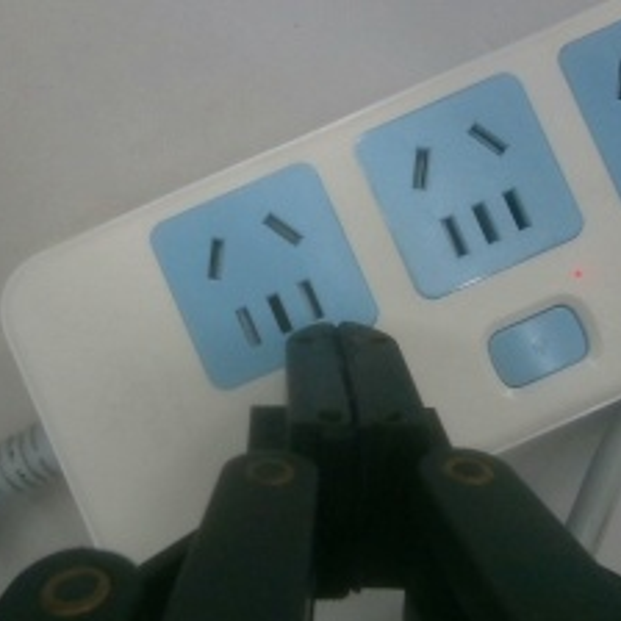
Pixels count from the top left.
If I'm looking through this camera, how far away is the strip? Report lengths in centimeters. Answer: Maybe 11.4 cm.
Give your best guess for how wide the blue socket is. Report lengths in centimeters. Answer: Roughly 3.3 cm.
